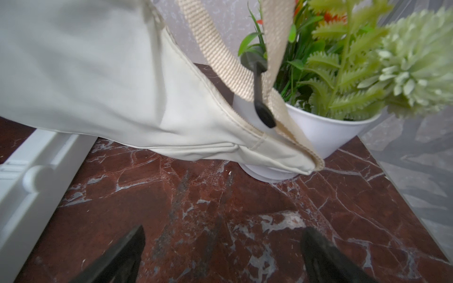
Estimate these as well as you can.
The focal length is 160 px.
Are the gripper and the cream woven strap at (236,76) aligned to within 40mm? True or false? -> false
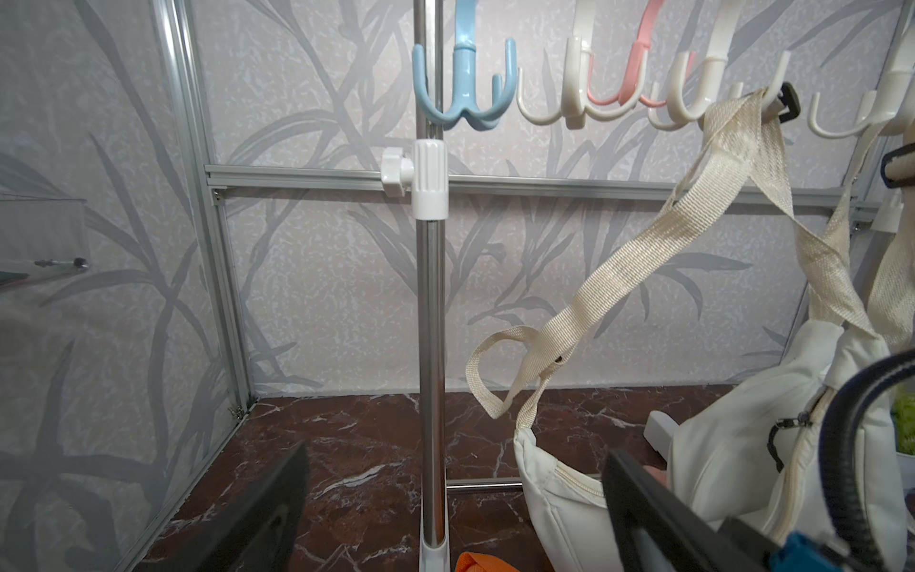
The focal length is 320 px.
Are the gripper and the blue hook at (484,120) aligned to within 40mm? True or false? -> false
